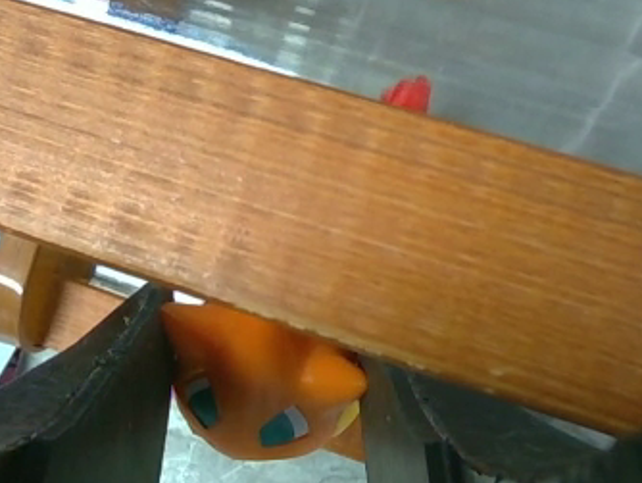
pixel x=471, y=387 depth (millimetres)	93
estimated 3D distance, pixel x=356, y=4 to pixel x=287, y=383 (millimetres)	131
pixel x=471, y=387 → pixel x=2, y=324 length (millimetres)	141
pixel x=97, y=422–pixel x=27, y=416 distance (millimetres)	8
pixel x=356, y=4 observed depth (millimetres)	221
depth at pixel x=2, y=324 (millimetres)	192
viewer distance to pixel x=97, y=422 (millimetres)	87
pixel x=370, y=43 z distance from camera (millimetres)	221
